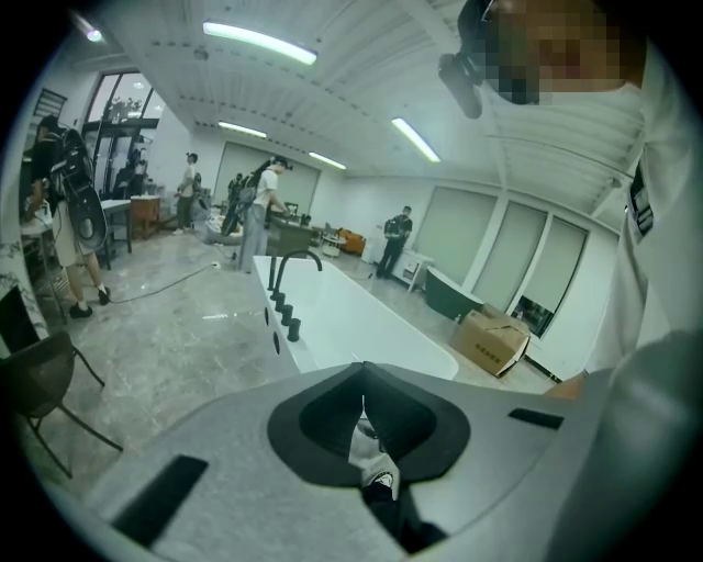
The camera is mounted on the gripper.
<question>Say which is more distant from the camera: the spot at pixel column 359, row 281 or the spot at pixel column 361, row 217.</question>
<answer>the spot at pixel column 361, row 217</answer>
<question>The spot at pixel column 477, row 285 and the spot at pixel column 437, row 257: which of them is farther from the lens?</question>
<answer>the spot at pixel column 437, row 257</answer>
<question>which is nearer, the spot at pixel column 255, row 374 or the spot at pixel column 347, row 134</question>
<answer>the spot at pixel column 255, row 374</answer>
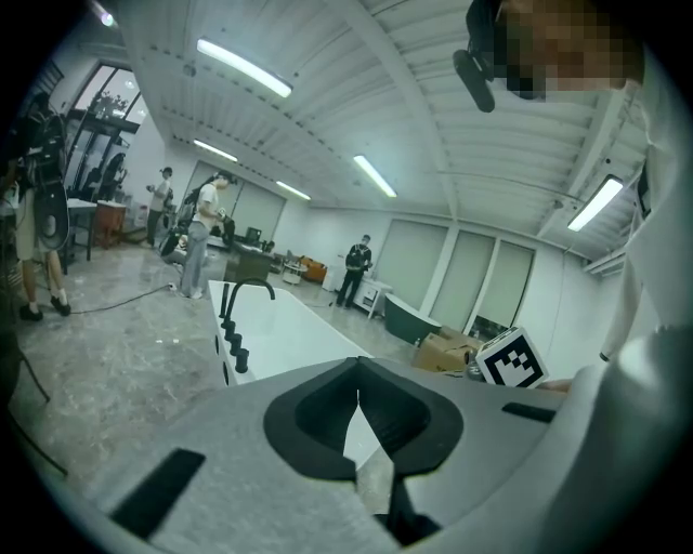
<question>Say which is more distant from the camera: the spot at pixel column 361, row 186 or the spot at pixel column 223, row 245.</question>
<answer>the spot at pixel column 223, row 245</answer>
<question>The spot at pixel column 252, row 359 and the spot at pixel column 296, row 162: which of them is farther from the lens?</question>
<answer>the spot at pixel column 296, row 162</answer>
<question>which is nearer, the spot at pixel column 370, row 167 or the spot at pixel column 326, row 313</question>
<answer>the spot at pixel column 370, row 167</answer>
